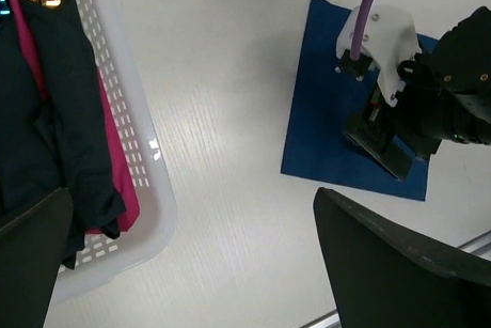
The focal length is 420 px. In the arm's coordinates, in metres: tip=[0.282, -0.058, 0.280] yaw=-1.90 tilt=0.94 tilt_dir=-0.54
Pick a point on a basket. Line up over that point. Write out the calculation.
Basket: pixel (124, 110)
Spot straight below the gripper: (128, 177)
Offset right in the image ≈ -0.005 m
Offset up in the image ≈ 0.051 m
Image right, in the arm's axes = (cos(yaw), sin(yaw)) = (cos(-1.90), sin(-1.90)) = (-0.323, -0.946)
Image up, in the arm's axes = (-sin(yaw), cos(yaw)) = (0.946, -0.323)
Move = offset right × image right + offset up × image up = -0.005 × (-0.323, -0.946) + 0.051 × (0.946, -0.323) = (0.050, -0.012) m
Target = tip + move = (0.282, -0.058) + (0.050, -0.012) = (0.332, -0.070) m
Distance to move = √(0.050² + (-0.012)²) = 0.051 m
Lined up before the move (within 0.02 m)? 0.051 ≥ 0.02, so no
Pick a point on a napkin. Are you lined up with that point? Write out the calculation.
Napkin: pixel (321, 131)
Spot straight below the gripper: (128, 177)
Offset right in the image ≈ 0.223 m
Offset up in the image ≈ 0.046 m
Image right, in the arm's axes = (cos(yaw), sin(yaw)) = (cos(-1.90), sin(-1.90)) = (-0.323, -0.946)
Image up, in the arm's axes = (-sin(yaw), cos(yaw)) = (0.946, -0.323)
Move = offset right × image right + offset up × image up = 0.223 × (-0.323, -0.946) + 0.046 × (0.946, -0.323) = (-0.029, -0.226) m
Target = tip + move = (0.282, -0.058) + (-0.029, -0.226) = (0.253, -0.284) m
Distance to move = √((-0.029)² + (-0.226)²) = 0.228 m
Lined up (within 0.02 m)? 0.228 ≥ 0.02, so no
